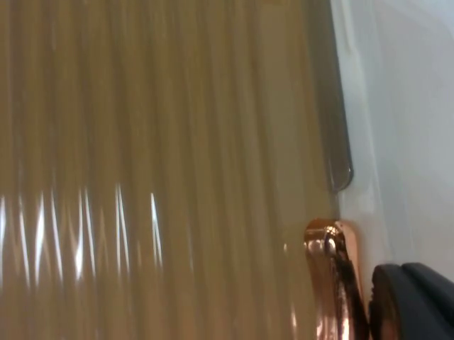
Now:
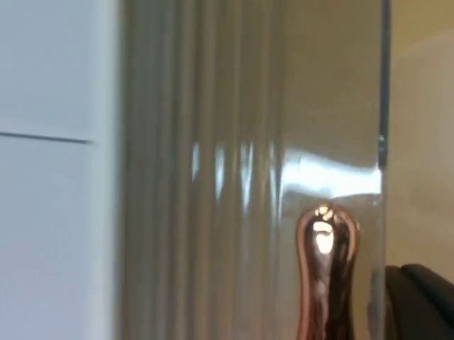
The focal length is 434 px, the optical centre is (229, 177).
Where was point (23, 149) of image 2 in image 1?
out of view
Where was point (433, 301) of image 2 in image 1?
on the gripper
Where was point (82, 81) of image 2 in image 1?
out of view
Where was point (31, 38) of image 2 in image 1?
out of view
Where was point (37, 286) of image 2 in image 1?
out of view
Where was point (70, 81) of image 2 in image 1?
out of view
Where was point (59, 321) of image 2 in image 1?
out of view
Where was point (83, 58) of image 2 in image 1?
out of view
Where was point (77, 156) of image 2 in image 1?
out of view
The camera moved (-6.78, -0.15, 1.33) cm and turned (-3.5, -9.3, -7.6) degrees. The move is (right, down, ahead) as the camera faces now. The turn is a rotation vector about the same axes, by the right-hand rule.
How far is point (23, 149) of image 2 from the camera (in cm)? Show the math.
Same point in image 1: out of view, so can't triangulate
Estimated depth ≈ 35.7 cm
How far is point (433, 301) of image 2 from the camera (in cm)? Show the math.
Same point in image 1: it moves with the camera, so can't triangulate
Estimated depth ≈ 9.8 cm
